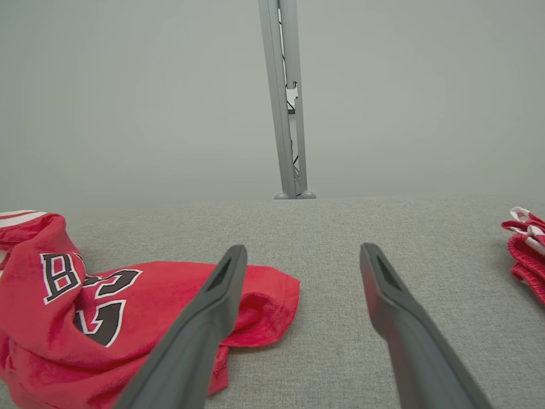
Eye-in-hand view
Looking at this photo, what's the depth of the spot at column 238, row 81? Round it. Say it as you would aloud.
sixty-five centimetres

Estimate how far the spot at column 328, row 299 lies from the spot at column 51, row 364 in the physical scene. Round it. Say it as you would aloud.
twenty centimetres

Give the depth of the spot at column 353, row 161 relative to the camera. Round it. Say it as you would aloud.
sixty-nine centimetres

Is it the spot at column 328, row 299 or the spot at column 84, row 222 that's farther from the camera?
the spot at column 84, row 222

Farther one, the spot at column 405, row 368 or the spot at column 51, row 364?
the spot at column 51, row 364

